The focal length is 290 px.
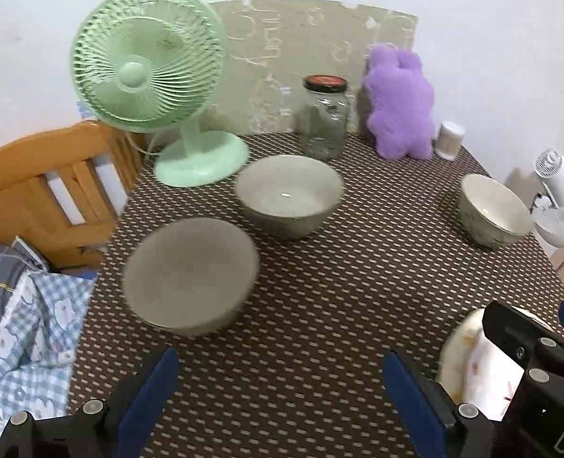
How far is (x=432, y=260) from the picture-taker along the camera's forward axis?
1.118 feet

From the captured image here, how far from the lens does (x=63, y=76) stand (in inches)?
16.06

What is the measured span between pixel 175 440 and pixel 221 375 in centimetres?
7.9

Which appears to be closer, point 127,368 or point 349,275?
point 127,368

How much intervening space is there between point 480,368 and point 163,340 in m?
0.314

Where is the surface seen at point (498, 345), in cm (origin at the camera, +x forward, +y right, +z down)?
(9.5, 9.7, 4.8)

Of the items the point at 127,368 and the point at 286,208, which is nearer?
the point at 127,368

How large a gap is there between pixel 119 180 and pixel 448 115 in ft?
2.566

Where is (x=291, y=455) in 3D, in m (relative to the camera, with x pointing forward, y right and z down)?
(0.189, 0.008, 0.189)

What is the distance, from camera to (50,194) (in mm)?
578

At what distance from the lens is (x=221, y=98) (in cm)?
52.4

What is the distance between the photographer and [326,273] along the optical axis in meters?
0.327

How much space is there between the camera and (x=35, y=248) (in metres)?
0.668

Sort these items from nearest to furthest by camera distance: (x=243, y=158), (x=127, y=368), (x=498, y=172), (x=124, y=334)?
(x=127, y=368)
(x=124, y=334)
(x=243, y=158)
(x=498, y=172)

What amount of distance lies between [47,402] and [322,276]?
0.535 meters

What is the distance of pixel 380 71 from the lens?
0.455 m

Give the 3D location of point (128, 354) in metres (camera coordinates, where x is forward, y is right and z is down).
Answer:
(0.253, -0.162, 0.127)

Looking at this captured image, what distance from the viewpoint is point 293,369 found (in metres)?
0.247

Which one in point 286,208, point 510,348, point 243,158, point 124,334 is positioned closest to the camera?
point 510,348

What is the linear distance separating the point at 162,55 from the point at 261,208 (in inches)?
8.90

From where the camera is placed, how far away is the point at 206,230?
0.942ft

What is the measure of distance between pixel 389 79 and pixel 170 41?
0.368m

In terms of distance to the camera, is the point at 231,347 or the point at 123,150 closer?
the point at 231,347
